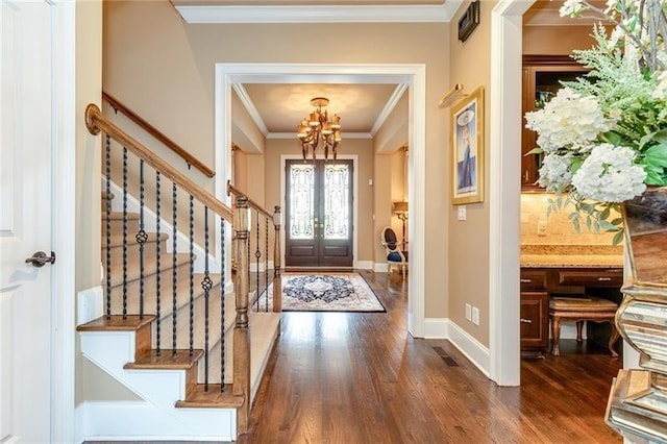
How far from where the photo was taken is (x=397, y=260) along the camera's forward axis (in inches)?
274

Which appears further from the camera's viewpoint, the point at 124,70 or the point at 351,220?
the point at 351,220

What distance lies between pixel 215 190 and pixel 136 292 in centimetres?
130

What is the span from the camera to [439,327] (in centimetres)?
337

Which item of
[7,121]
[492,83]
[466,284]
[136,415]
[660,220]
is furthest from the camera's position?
[466,284]

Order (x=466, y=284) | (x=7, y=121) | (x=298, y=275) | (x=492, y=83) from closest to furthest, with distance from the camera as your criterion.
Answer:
(x=7, y=121)
(x=492, y=83)
(x=466, y=284)
(x=298, y=275)

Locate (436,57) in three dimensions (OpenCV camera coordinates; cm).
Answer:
(98, -157, 338)

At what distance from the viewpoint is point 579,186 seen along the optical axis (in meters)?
0.82

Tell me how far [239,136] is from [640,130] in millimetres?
5784

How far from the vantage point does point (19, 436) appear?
146 cm

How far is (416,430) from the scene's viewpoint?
186 centimetres

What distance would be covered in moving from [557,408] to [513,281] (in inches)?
30.5

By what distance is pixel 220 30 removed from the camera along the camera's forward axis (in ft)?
11.0

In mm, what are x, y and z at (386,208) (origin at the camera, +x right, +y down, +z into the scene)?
(1157, -286, 7746)

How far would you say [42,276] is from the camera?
1.60 metres

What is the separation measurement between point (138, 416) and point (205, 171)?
83.4 inches

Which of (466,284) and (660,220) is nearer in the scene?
(660,220)

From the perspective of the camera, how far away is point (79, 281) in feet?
5.82

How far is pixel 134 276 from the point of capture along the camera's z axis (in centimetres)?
234

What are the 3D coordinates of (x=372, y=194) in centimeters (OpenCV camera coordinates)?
(88, -62, 796)

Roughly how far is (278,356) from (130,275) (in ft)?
4.18

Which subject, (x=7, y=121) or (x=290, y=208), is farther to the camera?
(x=290, y=208)

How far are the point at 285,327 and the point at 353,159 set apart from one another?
16.7ft
